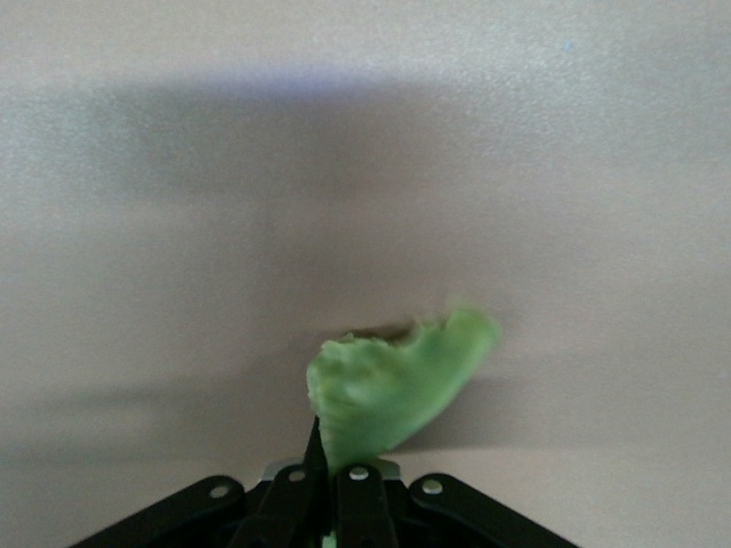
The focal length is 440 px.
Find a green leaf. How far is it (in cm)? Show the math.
Pixel: (394, 388)
Edge pixels: (314, 413), (492, 347)
Span in the image = √((492 - 314)² + (413 - 347)²) = 190 px
True span ≈ 6.0 cm
Distance from the camera = focal length · true span / span in the image = 440 · 6.0 / 190 = 13.9 cm
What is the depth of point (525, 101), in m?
0.12
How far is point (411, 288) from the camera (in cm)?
13.7
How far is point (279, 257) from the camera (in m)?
0.14
